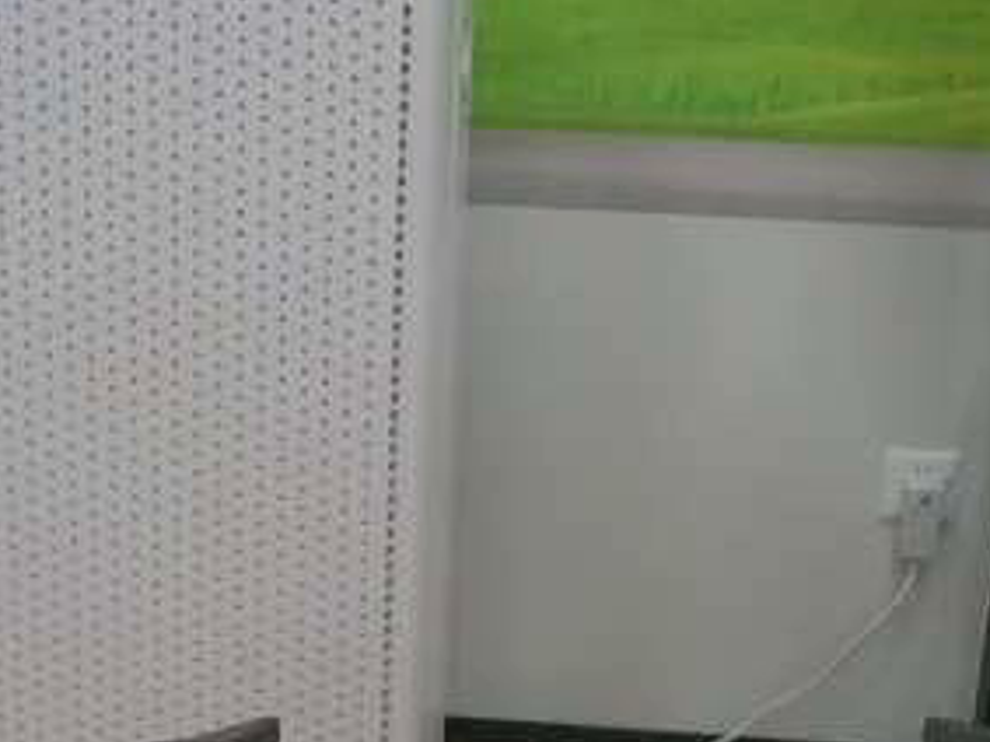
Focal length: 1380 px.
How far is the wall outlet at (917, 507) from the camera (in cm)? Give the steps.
True size ≈ 13.0 cm
Edges: (912, 559), (923, 448)
Apparent size = √((923 − 912)² + (559 − 448)²) = 112 px
Distance = focal length × true size ÷ apparent size = 1380 × 13.0 ÷ 112 = 160.2 cm
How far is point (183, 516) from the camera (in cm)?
111.1
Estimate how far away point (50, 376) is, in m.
1.089
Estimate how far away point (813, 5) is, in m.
1.493
